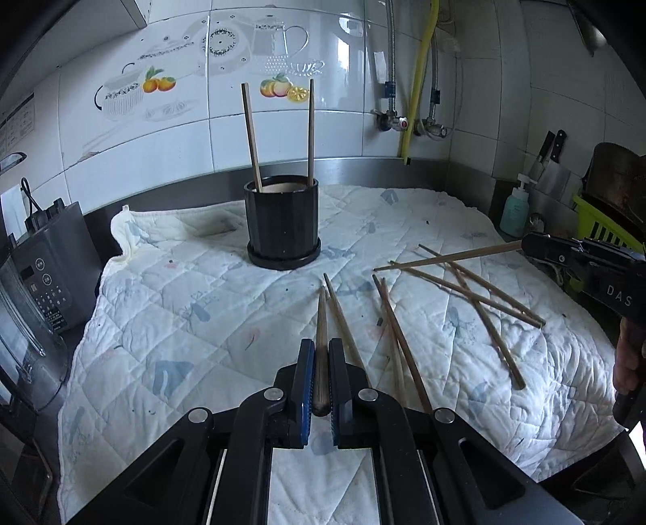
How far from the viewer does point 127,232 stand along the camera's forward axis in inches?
13.58

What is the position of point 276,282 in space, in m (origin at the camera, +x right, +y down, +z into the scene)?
(-0.061, 0.002, 0.318)

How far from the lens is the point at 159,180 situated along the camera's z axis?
371 millimetres

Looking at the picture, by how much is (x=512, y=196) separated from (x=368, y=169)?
380mm

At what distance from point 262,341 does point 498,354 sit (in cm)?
25.8

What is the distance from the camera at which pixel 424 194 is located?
58.1 centimetres

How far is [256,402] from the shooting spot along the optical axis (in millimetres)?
72

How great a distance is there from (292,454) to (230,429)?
0.392 feet

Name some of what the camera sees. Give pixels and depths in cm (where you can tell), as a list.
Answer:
- dark wooden chopstick [321,323]
- green rack [602,225]
- black ribbed holder [283,223]: 31.1 cm
- grey appliance [49,270]
- white quilted cloth [182,323]: 25.2 cm

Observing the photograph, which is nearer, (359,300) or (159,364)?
(159,364)

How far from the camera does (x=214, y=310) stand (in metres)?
0.272

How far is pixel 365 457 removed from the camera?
148 mm

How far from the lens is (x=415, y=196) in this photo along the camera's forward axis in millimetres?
569

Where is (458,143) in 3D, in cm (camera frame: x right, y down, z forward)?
(40.7, -41.4, 58.1)

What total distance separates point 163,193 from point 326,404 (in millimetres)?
453

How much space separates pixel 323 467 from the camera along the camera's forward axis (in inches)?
5.60

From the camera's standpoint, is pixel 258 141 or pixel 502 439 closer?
pixel 502 439

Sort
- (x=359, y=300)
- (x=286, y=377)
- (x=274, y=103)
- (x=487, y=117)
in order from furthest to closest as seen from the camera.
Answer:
(x=487, y=117), (x=274, y=103), (x=359, y=300), (x=286, y=377)
